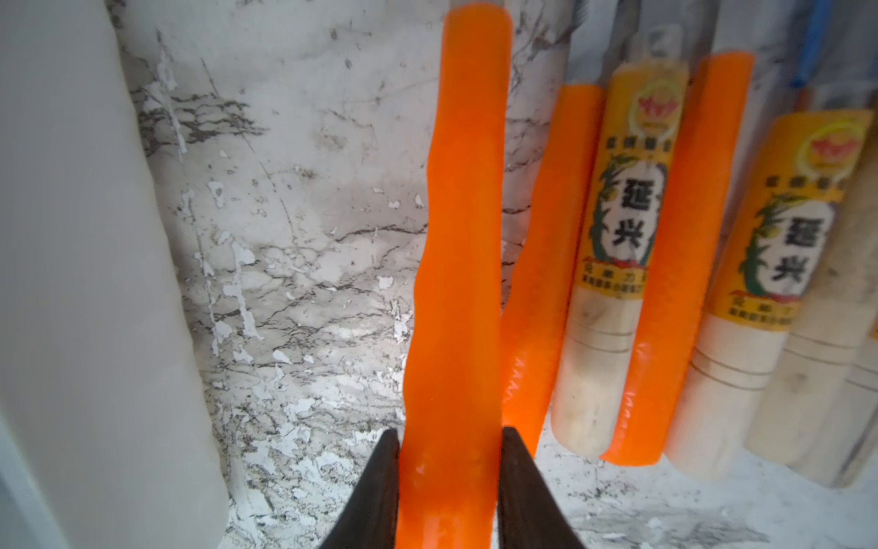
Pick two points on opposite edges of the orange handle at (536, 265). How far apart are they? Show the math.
Real size ~ 2.0 cm
Opposite edges: (517, 262), (573, 272)
Apparent size = sqrt((573 - 517)**2 + (272 - 262)**2) = 57 px
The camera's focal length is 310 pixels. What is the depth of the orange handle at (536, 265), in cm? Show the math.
Depth = focal length * real size / apparent size = 310 * 2.0 / 57 = 10.9 cm
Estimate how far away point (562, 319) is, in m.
0.12
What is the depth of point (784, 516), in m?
0.16
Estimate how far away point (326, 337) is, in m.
0.14
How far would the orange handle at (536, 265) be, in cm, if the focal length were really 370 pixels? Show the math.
Depth = focal length * real size / apparent size = 370 * 2.0 / 57 = 13.0 cm
